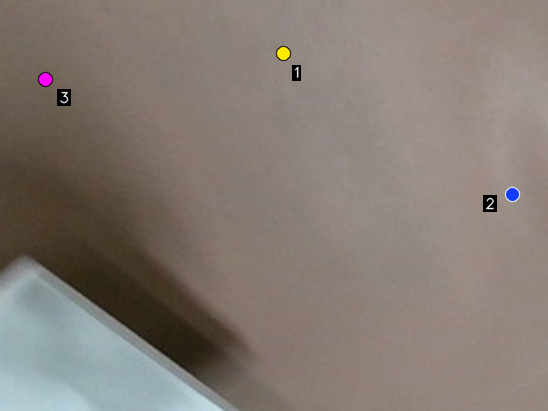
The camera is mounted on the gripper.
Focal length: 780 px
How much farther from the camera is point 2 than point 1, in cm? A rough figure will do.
9 cm
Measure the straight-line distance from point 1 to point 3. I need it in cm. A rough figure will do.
14 cm
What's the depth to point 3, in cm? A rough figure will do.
47 cm
